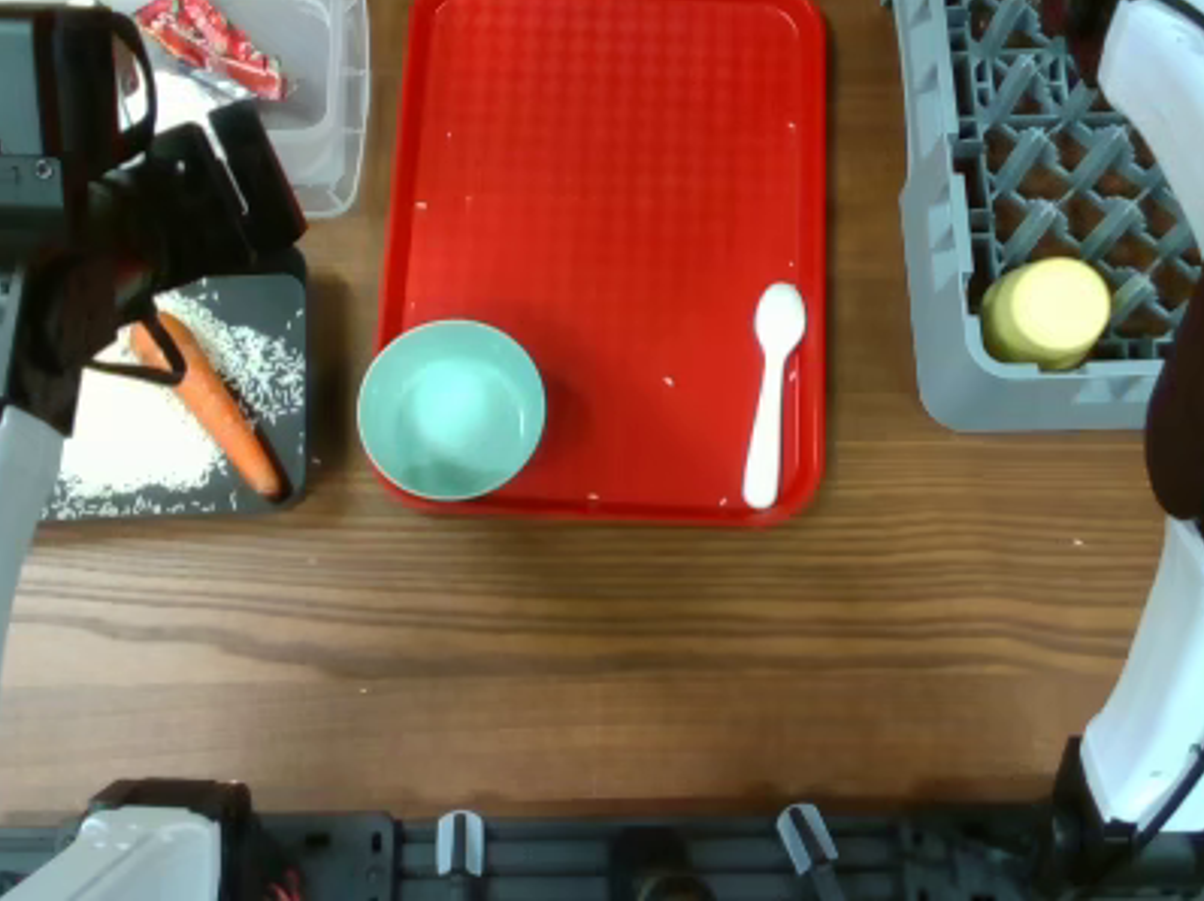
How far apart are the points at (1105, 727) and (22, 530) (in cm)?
51.2
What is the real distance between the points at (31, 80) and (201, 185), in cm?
13.7
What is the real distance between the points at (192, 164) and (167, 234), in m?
0.036
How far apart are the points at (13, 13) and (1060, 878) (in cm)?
63.4
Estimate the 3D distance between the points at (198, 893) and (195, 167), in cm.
34.1
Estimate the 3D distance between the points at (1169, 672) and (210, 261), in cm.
46.4
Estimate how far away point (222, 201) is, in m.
0.609
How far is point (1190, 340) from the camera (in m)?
0.541
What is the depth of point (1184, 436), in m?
0.547
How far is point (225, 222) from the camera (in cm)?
61.1
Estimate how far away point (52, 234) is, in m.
0.456
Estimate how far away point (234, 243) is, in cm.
61.4
